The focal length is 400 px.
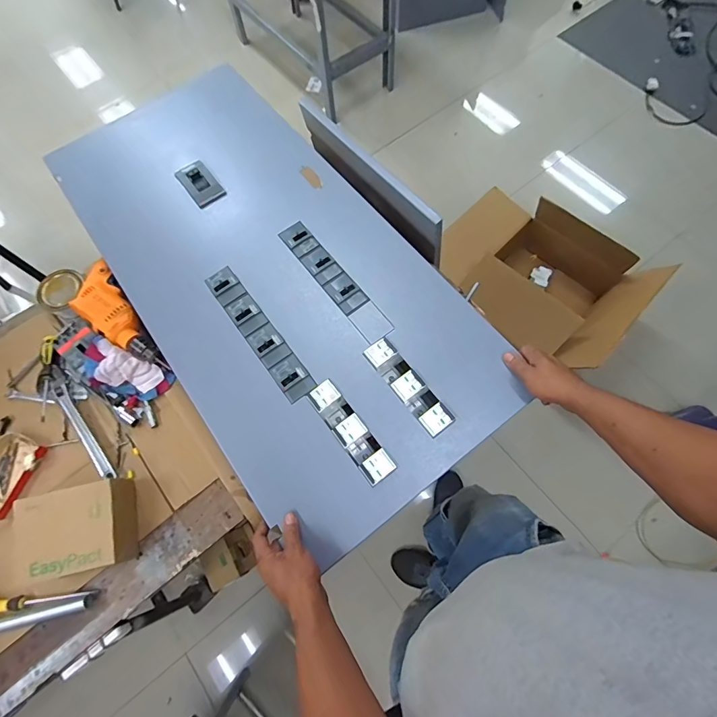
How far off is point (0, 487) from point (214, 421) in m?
0.513

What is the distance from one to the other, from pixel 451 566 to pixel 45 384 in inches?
34.18

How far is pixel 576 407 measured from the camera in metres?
0.537

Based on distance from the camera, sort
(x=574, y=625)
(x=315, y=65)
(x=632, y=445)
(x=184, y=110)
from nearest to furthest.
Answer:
1. (x=574, y=625)
2. (x=632, y=445)
3. (x=184, y=110)
4. (x=315, y=65)

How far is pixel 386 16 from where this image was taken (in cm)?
175.8

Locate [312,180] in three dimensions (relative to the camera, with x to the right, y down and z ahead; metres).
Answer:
(-0.095, -0.366, 0.824)

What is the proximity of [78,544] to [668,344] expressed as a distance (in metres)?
1.945

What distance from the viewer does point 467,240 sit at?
1667 millimetres

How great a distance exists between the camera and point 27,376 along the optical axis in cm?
84.6

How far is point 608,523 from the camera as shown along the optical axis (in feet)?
4.252

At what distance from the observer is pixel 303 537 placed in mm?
580

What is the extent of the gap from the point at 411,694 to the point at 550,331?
1151 mm

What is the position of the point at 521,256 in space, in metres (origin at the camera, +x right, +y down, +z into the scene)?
(0.674, -0.423, 1.654)

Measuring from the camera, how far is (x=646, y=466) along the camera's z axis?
0.454 meters

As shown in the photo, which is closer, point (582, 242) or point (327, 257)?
point (327, 257)

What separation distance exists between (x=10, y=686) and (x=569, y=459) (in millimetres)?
1499

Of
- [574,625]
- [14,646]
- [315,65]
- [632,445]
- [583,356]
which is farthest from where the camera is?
[315,65]

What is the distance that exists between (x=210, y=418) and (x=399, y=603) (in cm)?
97.1

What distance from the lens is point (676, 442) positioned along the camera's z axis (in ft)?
1.408

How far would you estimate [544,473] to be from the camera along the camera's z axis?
1.383 metres

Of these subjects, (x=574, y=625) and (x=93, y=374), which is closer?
(x=574, y=625)

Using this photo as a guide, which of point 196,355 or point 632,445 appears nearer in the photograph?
point 632,445

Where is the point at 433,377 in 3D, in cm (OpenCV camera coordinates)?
(12.5, 3.1, 66.6)
